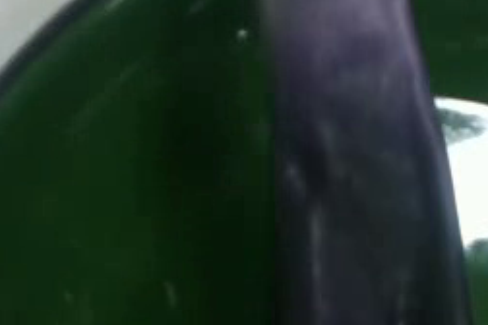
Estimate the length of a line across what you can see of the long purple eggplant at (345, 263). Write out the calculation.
True size ≈ 2.5 cm
Opposite edges: (283, 269), (462, 253)
Size in the image = sqrt((462 - 283)^2 + (269 - 253)^2) = 180 px
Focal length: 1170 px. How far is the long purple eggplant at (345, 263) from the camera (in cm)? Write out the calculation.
Distance from the camera = focal length * true size / size in the image = 1170 * 2.5 / 180 = 16.2 cm
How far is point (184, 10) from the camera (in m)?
0.261
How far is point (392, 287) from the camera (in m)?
0.161
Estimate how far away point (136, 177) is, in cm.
26.4
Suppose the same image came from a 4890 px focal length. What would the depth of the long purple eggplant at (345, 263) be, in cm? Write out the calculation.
Distance from the camera = focal length * true size / size in the image = 4890 * 2.5 / 180 = 67.9 cm
